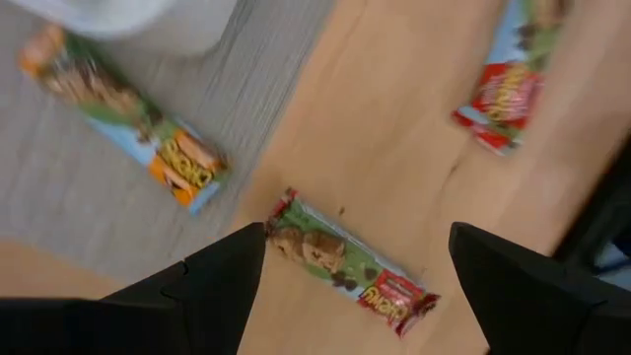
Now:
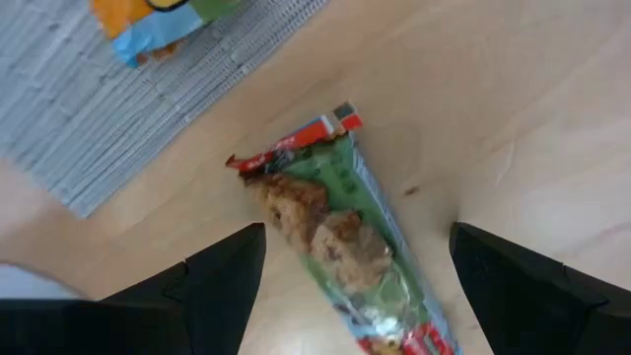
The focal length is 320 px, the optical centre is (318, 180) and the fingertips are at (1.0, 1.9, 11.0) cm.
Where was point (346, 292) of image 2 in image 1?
[332, 272]
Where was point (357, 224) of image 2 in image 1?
[318, 236]
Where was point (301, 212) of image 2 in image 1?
[291, 242]
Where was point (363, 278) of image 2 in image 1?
[336, 261]
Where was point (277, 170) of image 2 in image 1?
[273, 228]
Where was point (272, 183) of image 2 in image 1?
[273, 235]
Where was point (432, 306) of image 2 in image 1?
[383, 261]
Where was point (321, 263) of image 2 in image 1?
[313, 262]
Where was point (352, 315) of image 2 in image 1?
[344, 285]
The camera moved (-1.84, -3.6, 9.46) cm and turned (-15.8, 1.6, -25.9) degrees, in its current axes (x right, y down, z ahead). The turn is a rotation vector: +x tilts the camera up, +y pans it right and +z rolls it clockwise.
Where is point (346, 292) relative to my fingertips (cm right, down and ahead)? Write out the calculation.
Match in image 1: (332, 272)
Lens distortion: small
Without the rotation = (332, 272) rotated by (15.8, -1.6, 25.9) degrees = (302, 179)
Disparity in y = 179 − 292 = -113 px
Pixels from centre = 179 − 180 = -1 px
Depth = (focal length × move down − pixels from centre × move ahead) / disparity = (320 × (-3.6) − (-1) × 9.46) / (-113) = (-1152 − (-9.46)) / (-113) = -1142.54 / (-113) = 10.1 cm
Right of the camera = (x − centre x) × depth / focal length = (346 − 318) × 10.1 / 320 = 0.9 cm
Down from the camera = (y − centre y) × depth / focal length = (292 − 180) × 10.1 / 320 = 3.5 cm
From the fingertips = (right, down, depth) − fingertips = (0.9, 3.5, 10.1) − (1.0, 1.9, 11.0) = (-0.1, 1.6, -0.9) cm
Would the fingertips close on that exact spot? maybe
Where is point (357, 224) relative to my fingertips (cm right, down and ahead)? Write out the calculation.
Match in image 1: (318, 236)
Lens distortion: small
Without the rotation = (318, 236) rotated by (15.8, -1.6, 25.9) degrees = (305, 142)
Disparity in y = 142 − 224 = -82 px
Pixels from centre = 142 − 180 = -38 px
Depth = (focal length × move down − pixels from centre × move ahead) / disparity = (320 × (-3.6) − (-38) × 9.46) / (-82) = (-1152 − (-359.48)) / (-82) = -792.52 / (-82) = 9.7 cm
Right of the camera = (x − centre x) × depth / focal length = (357 − 318) × 9.7 / 320 = 1.2 cm
Down from the camera = (y − centre y) × depth / focal length = (224 − 180) × 9.7 / 320 = 1.3 cm
From the fingertips = (right, down, depth) − fingertips = (1.2, 1.3, 9.7) − (1.0, 1.9, 11.0) = (0.2, -0.6, -1.3) cm
Would the fingertips close on that exact spot? yes
